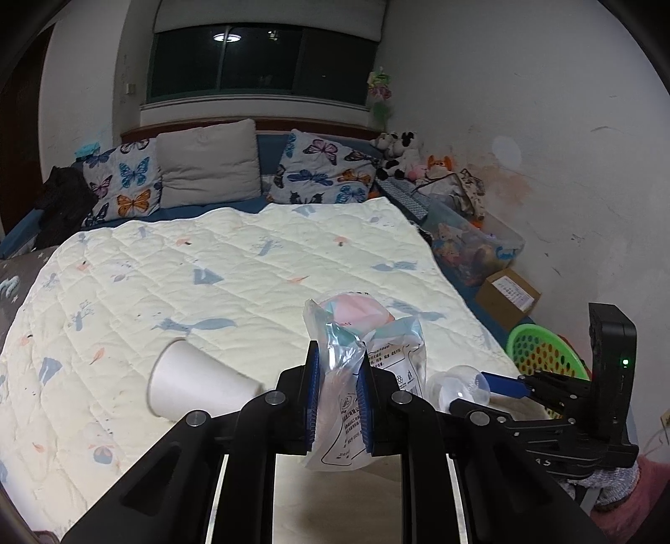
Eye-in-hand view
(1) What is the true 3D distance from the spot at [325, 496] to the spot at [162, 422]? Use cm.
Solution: 15.8 centimetres.
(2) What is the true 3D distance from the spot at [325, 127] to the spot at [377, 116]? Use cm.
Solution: 53.7 centimetres.
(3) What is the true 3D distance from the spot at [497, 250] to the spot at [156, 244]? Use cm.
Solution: 107.8 centimetres.
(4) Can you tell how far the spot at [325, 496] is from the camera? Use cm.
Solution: 15.6 centimetres.
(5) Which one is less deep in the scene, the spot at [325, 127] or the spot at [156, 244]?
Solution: The spot at [156, 244].
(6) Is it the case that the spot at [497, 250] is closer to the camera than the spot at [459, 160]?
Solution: Yep.
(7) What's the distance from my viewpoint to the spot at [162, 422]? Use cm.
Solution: 17.3 centimetres.
